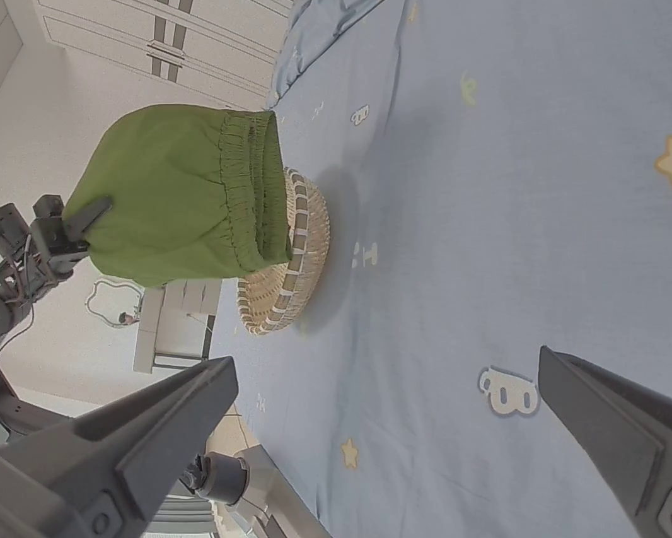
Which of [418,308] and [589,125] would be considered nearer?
[589,125]

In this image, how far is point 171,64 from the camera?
1.733 meters

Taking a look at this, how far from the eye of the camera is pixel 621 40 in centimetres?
15.1

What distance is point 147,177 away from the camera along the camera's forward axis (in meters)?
0.326

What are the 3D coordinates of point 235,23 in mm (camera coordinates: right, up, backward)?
(-541, 1177, -1309)

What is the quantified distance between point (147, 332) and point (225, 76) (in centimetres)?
243.0

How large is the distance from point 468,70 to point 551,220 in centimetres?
20.6

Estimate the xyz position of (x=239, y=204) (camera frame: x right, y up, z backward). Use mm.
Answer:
(-105, 67, -347)

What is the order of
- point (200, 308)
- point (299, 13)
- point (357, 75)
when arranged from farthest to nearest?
point (200, 308), point (299, 13), point (357, 75)

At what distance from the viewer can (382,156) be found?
16.43 inches

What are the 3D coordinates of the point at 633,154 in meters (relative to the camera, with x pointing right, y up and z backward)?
(0.197, 0.068, -0.154)

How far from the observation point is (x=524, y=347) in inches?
8.60

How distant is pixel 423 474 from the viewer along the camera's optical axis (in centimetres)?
27.9

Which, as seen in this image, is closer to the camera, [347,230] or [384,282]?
[384,282]

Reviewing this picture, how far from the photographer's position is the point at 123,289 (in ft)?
10.353

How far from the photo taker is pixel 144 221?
341mm

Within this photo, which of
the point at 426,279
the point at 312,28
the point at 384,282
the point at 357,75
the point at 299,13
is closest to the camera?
the point at 426,279

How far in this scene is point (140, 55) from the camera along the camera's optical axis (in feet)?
5.481

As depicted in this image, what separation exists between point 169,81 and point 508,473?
2.624 m

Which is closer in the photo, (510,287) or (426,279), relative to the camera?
(510,287)

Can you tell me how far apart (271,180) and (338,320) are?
202 millimetres

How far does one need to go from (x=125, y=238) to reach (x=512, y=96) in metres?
0.437

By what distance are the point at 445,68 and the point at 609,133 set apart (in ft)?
0.750
